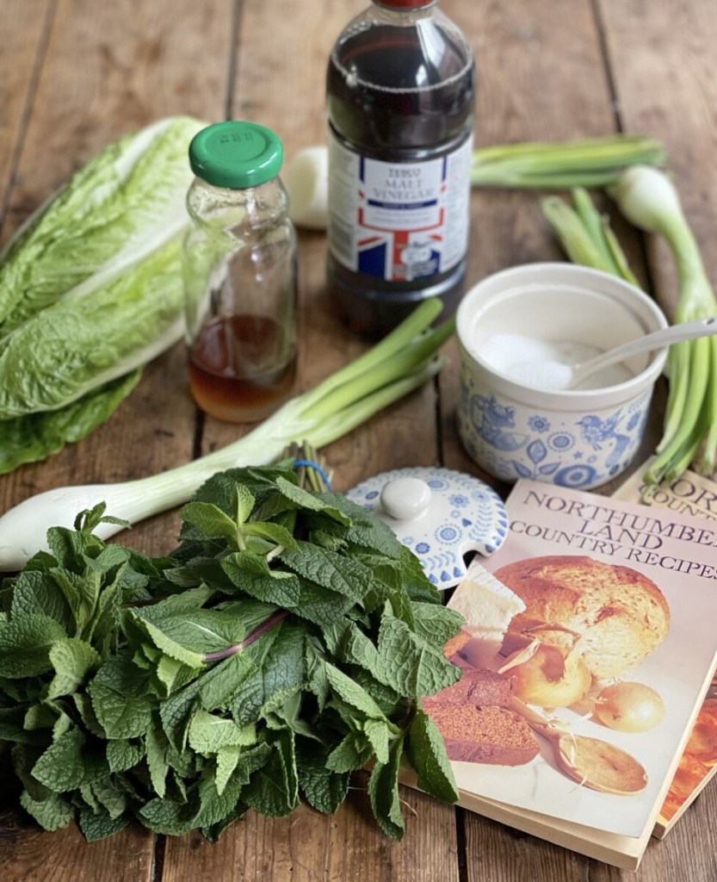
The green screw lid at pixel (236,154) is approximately 42 mm in width.
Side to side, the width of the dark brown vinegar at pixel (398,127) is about 60 mm.
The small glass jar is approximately 54 mm in width.
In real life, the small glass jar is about 151 mm long.
